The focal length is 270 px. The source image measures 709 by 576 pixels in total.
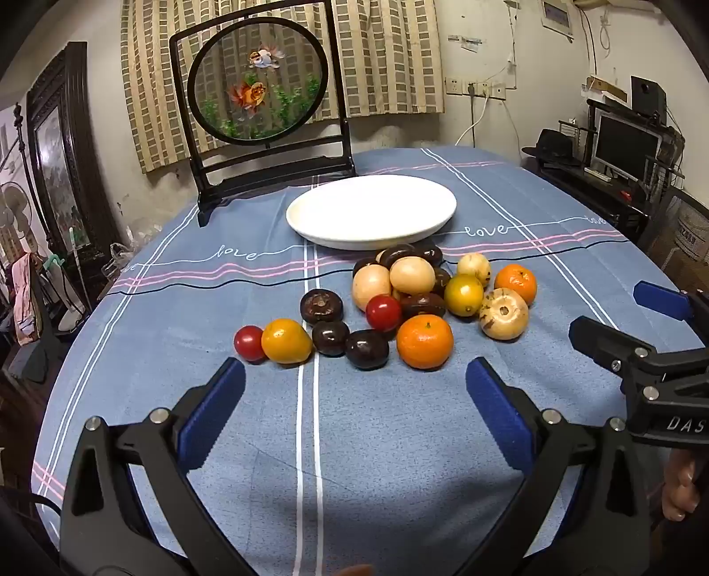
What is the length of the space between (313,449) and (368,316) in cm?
11.4

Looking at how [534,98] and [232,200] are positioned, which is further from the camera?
[534,98]

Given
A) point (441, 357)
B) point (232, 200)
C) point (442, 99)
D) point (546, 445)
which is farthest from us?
point (442, 99)

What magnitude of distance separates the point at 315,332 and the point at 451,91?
128.7cm

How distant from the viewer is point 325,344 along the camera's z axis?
0.712 ft

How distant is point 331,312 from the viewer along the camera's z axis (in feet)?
0.807

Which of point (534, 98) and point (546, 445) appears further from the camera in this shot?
point (534, 98)

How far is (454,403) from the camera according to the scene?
170 millimetres

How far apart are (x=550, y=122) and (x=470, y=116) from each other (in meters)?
0.541

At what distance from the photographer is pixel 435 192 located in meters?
0.423

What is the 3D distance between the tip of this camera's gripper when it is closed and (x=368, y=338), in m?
0.078

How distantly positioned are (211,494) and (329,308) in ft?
0.624

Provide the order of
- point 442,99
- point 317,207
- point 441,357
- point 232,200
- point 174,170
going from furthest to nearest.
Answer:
point 174,170 > point 442,99 > point 232,200 > point 317,207 > point 441,357

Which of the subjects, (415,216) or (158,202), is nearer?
(415,216)

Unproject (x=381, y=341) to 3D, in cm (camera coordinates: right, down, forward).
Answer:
(2.2, 4.7, 20.7)

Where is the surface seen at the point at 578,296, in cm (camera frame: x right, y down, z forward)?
(25.0, 1.7, 22.7)

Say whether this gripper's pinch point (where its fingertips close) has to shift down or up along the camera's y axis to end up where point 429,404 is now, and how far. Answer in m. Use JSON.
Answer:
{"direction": "down", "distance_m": 0.053}

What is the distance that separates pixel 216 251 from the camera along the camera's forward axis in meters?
0.386

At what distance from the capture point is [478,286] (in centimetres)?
22.6

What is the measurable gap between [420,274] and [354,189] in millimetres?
307

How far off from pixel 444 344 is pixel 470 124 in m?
1.292

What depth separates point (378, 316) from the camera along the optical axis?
0.218 meters

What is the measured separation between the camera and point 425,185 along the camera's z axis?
1.453 feet

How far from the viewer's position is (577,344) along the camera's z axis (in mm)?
100

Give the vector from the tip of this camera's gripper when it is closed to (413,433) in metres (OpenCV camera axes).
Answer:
(0.040, 0.067, 0.028)

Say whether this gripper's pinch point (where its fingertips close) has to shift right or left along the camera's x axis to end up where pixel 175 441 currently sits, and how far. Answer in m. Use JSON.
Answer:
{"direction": "left", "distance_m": 0.052}

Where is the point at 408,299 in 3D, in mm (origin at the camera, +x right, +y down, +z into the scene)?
(46, 16, 226)
